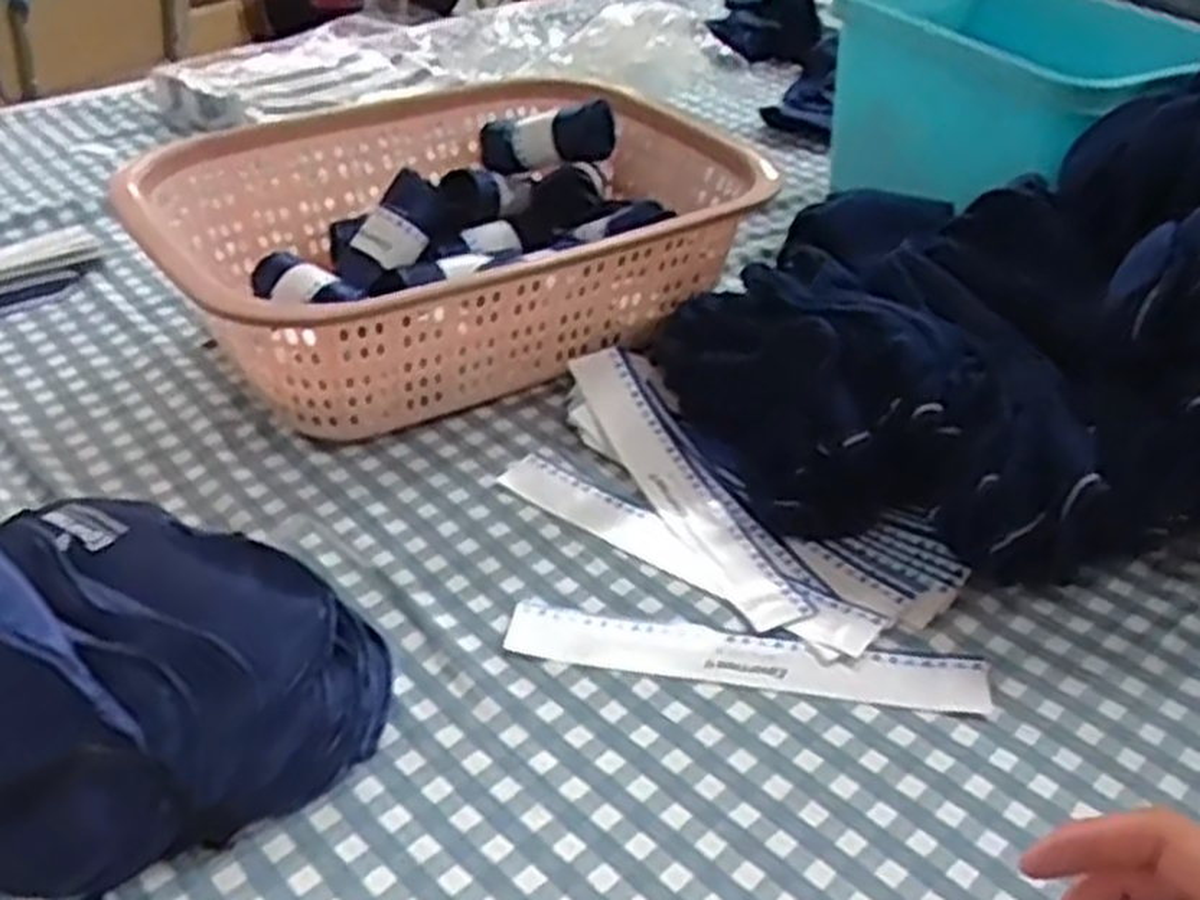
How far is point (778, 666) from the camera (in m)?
0.522
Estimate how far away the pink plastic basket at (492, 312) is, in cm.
73.3
